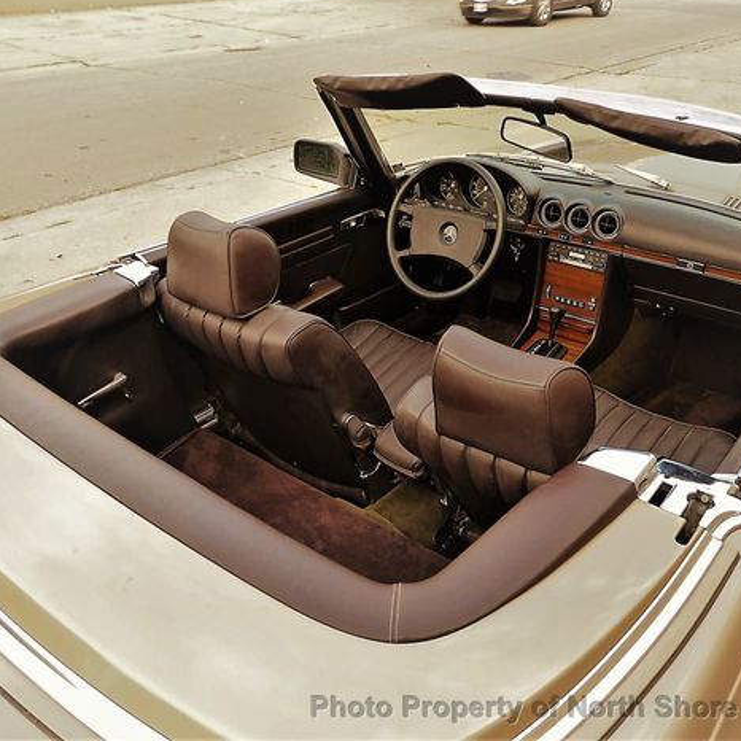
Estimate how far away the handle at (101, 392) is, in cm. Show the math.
Edge pixels: (82, 409), (128, 376)
Actual size ≈ 12.7 cm
Apparent size = √((128 - 82)² + (409 - 376)²) = 57 px
Focal length ≈ 730 px
Depth = focal length · actual size / apparent size = 730 · 12.7 / 57 = 162.6 cm
